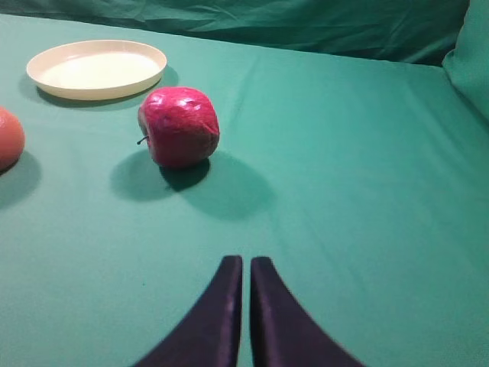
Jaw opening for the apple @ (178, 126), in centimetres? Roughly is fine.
7
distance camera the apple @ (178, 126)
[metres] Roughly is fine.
0.34
